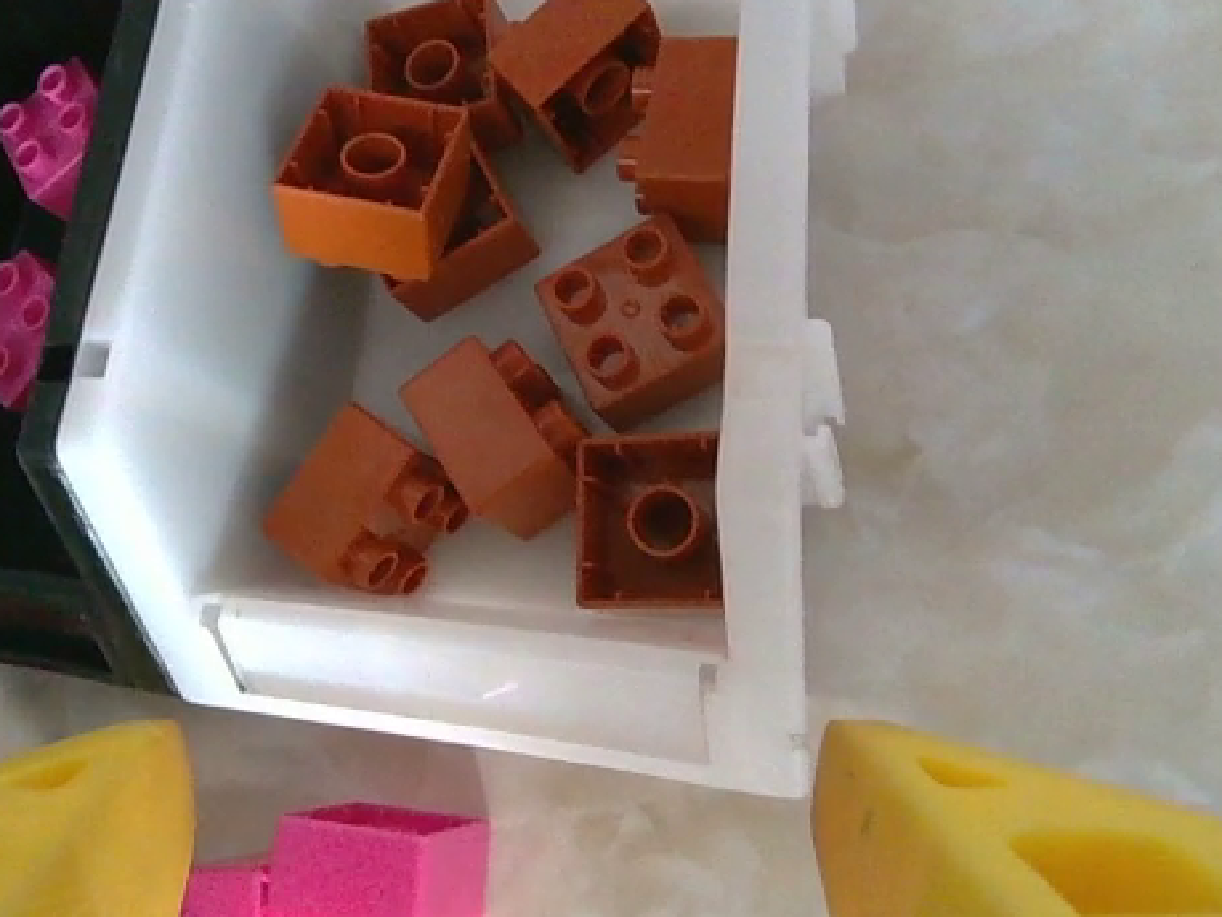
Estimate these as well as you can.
> width check, the orange-brown brick at <357, 516> vs 70 mm: is it wider
A) No B) Yes
A)
> what is distance between the pink block at <381, 875> and the orange-brown brick at <357, 516>
A) 39 mm B) 64 mm
B)
> how far away is the pink block at <381, 875> from the camera in this shot
A) 185 mm B) 380 mm
A)
